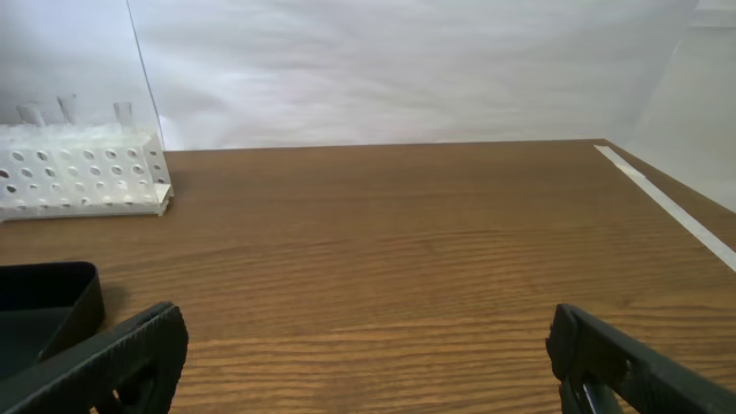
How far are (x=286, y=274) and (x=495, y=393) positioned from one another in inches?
8.21

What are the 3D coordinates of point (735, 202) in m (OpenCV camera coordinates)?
(0.526, -0.011, 0.534)

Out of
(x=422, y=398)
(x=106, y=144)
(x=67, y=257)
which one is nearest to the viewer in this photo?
(x=422, y=398)

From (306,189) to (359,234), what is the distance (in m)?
0.12

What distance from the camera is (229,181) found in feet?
1.70

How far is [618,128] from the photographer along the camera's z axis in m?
0.70

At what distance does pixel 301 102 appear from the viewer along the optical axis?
1.922ft

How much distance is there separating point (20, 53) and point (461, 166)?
2.058 feet

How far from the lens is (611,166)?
611mm

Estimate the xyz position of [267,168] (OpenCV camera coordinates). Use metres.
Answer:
(-0.149, -0.063, 0.556)

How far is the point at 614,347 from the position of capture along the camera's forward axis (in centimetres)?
7.2

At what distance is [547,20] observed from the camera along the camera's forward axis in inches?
22.45

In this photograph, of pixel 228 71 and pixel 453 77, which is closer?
pixel 228 71

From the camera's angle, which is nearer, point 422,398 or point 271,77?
point 422,398

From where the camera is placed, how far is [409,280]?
1.196 feet

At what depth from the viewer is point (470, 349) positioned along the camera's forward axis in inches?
11.79

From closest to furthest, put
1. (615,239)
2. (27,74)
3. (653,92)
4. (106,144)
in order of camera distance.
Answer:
(106,144) → (615,239) → (27,74) → (653,92)

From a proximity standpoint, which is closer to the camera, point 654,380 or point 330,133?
point 654,380

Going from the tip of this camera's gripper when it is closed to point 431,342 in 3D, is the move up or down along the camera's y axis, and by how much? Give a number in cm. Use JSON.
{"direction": "down", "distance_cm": 7.7}

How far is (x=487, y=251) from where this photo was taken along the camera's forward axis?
1.338ft

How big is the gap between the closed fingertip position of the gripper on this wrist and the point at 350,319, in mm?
233

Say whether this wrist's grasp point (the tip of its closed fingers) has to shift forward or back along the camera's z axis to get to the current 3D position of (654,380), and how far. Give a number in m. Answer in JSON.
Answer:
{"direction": "back", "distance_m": 0.036}

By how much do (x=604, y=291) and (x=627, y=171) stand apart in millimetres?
327

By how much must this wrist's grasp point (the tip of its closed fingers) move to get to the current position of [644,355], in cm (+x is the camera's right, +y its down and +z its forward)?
(5.0, -0.2, -3.0)

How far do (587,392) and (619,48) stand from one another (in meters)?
0.72

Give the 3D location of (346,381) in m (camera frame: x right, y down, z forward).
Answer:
(-0.016, 0.123, 0.271)

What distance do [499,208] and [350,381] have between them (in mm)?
307
